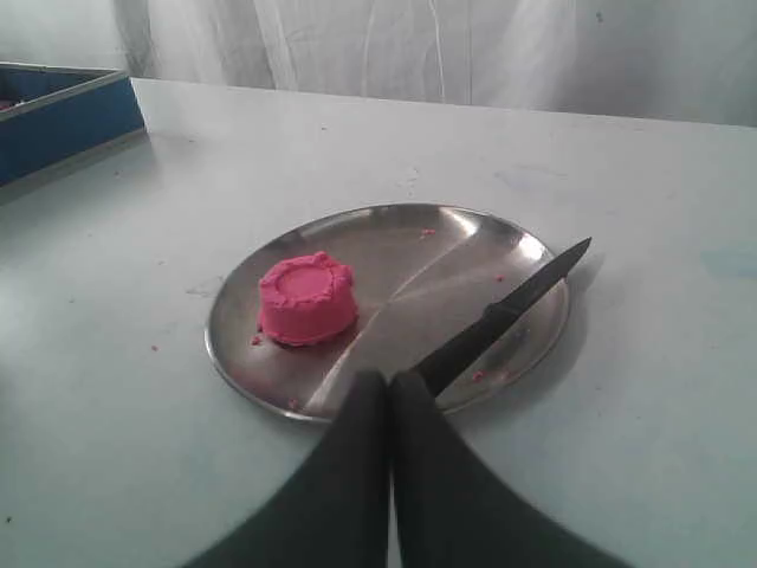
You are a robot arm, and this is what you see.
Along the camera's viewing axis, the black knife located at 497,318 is 400 millimetres out.
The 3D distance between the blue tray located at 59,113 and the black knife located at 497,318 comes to 711 millimetres.
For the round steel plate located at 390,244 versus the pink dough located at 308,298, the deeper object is the round steel plate.
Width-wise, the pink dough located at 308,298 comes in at 68 millimetres.
